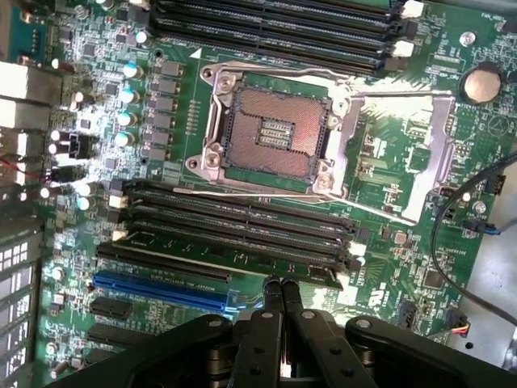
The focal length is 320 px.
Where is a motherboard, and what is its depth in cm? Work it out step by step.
Pixel: (236, 143)
Opposite edges: (38, 194), (509, 150)
Size in the image = sqrt((509 - 38)^2 + (194 - 150)^2) = 473 px
Physical size: about 29.2 cm
Distance = focal length * physical size / size in the image = 320 * 29.2 / 473 = 19.8 cm
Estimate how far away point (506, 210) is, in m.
0.199
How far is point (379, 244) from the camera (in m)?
0.204
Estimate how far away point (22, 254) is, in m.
0.199
